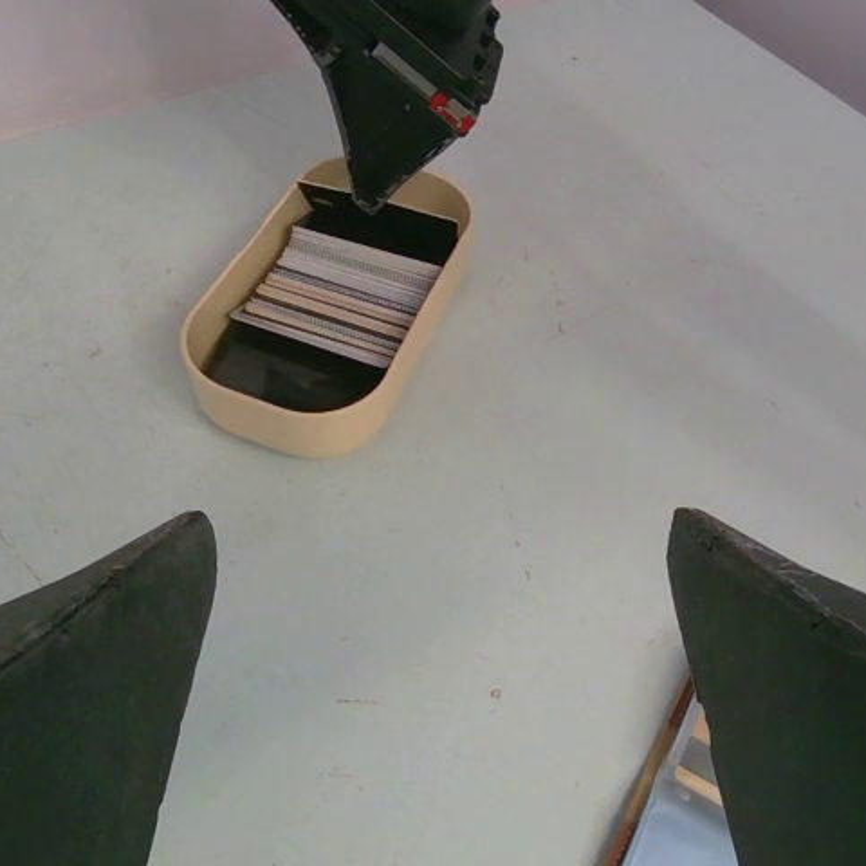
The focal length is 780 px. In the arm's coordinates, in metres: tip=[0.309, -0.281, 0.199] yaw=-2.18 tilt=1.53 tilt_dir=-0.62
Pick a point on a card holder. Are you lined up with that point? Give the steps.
Card holder: pixel (289, 396)
Where the gripper would land if lowered vertically: (397, 774)
Error right in the image ≈ -0.058 m
Error up in the image ≈ 0.164 m
Image right, in the arm's axes = (cos(yaw), sin(yaw)) = (cos(-2.18), sin(-2.18)) = (-0.572, -0.820)
Image up, in the arm's axes = (-sin(yaw), cos(yaw)) = (0.820, -0.572)
Move = error right × image right + error up × image up = -0.058 × (-0.572, -0.820) + 0.164 × (0.820, -0.572) = (0.168, -0.046) m
Target = tip + move = (0.309, -0.281) + (0.168, -0.046) = (0.477, -0.327) m
Distance to move = √(0.168² + (-0.046)²) = 0.174 m
Lined up (within 0.02 m)? 0.174 ≥ 0.02, so no
